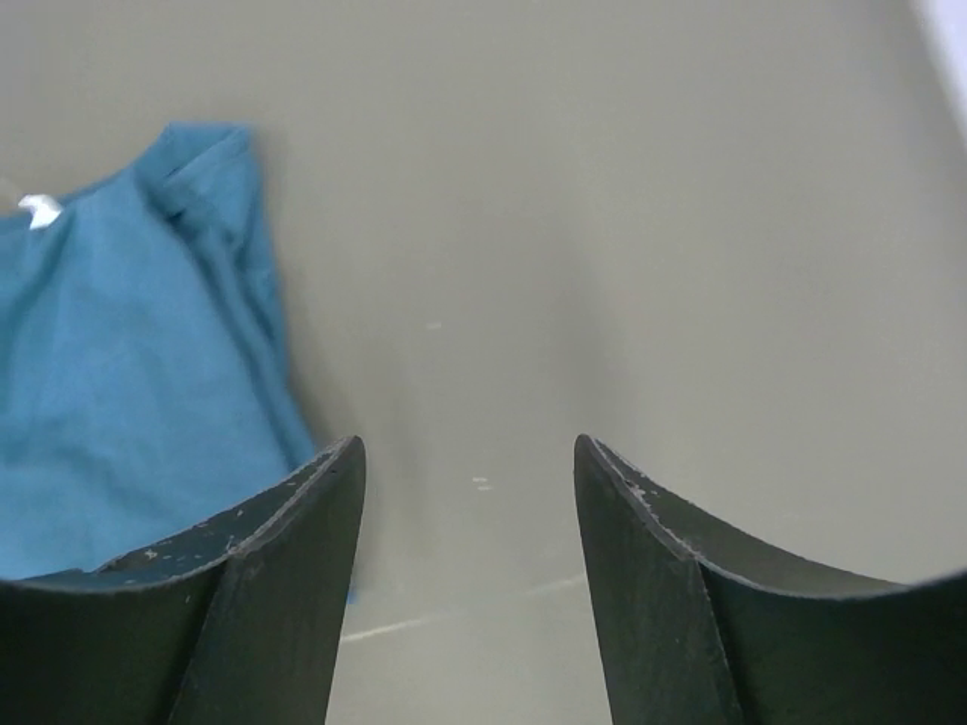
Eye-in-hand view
The blue cloth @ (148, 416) — how far ahead of the fingertips along the approach axis? -> 74mm
Test item: indicate whether the blue cloth is located left or right of the gripper. -> left
